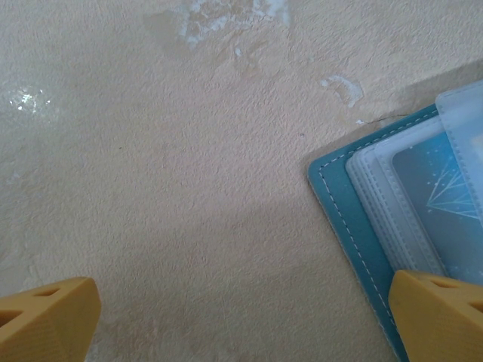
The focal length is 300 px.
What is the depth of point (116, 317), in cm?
10.3
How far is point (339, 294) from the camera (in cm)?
9.9
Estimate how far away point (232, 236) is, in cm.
10.3
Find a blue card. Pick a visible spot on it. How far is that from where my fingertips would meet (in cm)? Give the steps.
Where the fingertips would meet: pixel (241, 286), depth ≈ 9.4 cm
Blue card: pixel (426, 169), depth ≈ 9.1 cm
Ahead = object depth - fingertip depth = 9.1 - 9.4 = -0.3 cm
Right of the fingertips ≈ 5.8 cm
Down from the fingertips ≈ -3.7 cm
Distance = √(ahead² + right² + down²) = √((-0.3)² + 5.8² + (-3.7)²) = 6.9 cm
